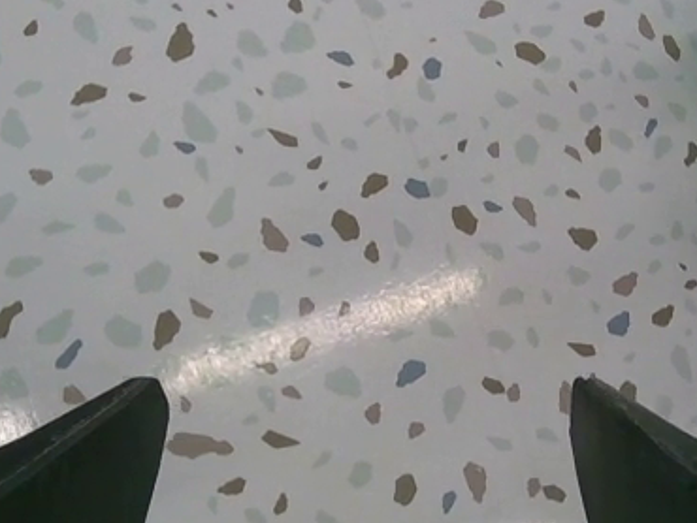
The spot at column 262, row 288 sits 391 millimeters from the camera.
Behind the spot at column 121, row 283, at a greater camera distance, sits the spot at column 682, row 275, by 71 millimeters.
The z-distance from the camera to the spot at column 159, row 140 is 403 millimeters.
Measured from the camera, the spot at column 445, row 115 is 444 millimeters away.
The distance of the spot at column 445, row 115 from the spot at column 511, row 320 is about 130 millimeters.
The spot at column 511, row 320 sits 415 millimeters from the camera.
